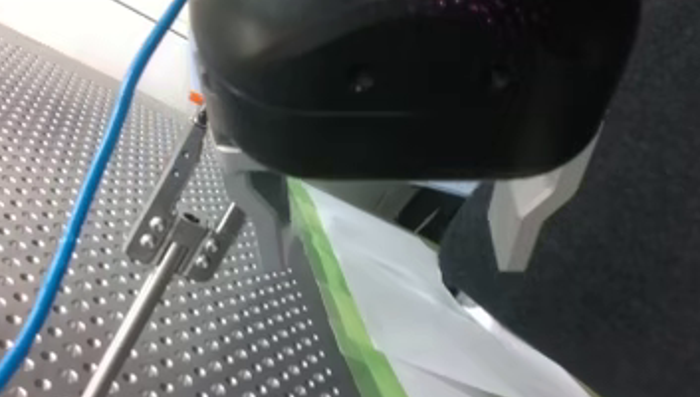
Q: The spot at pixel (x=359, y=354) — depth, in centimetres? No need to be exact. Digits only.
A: 47
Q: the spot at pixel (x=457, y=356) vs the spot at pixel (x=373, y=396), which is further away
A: spot at pixel (x=457, y=356)
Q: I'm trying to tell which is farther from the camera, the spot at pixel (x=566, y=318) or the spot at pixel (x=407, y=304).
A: spot at pixel (x=566, y=318)
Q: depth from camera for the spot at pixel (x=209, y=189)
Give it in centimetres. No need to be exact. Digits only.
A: 62
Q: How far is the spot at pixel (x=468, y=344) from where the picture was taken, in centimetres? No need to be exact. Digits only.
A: 67
